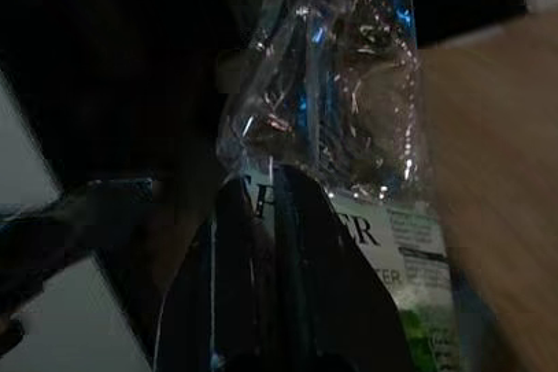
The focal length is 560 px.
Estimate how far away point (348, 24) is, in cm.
13.0
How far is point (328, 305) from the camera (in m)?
0.071
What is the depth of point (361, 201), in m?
0.117
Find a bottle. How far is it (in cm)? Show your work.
Pixel: (325, 102)
Edges: (225, 164), (422, 137)
Span in the image = √((422 − 225)² + (164 − 137)²) = 199 px
Real span ≈ 4.6 cm
Depth = focal length × real span / span in the image = 560 × 4.6 / 199 = 12.9 cm
